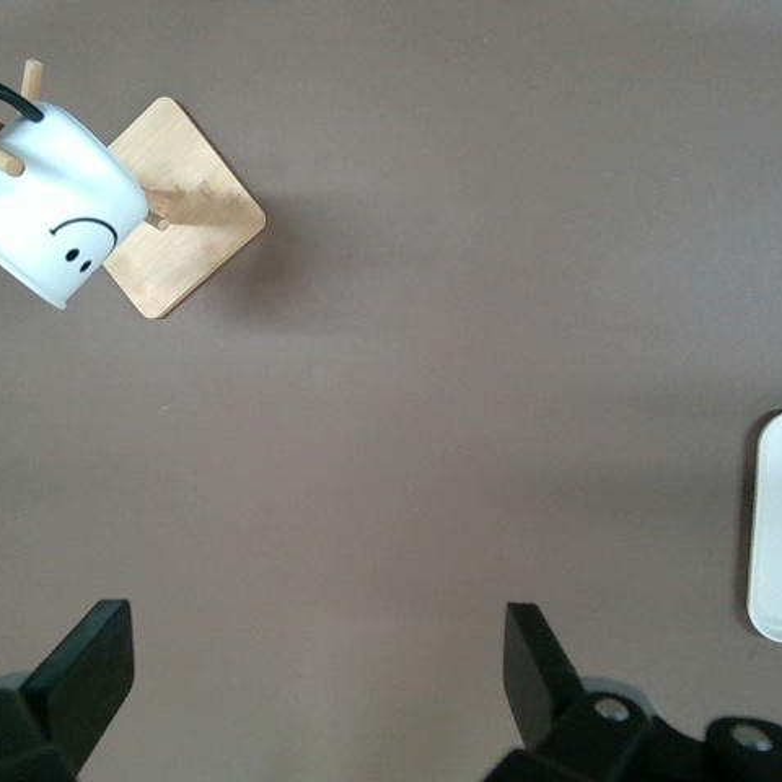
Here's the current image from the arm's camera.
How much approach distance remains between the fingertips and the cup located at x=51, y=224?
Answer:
0.197 metres.
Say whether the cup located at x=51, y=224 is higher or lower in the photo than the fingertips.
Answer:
Higher.
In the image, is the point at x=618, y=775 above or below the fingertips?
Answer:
Below.
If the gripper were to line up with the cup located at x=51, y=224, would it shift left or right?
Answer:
Left.
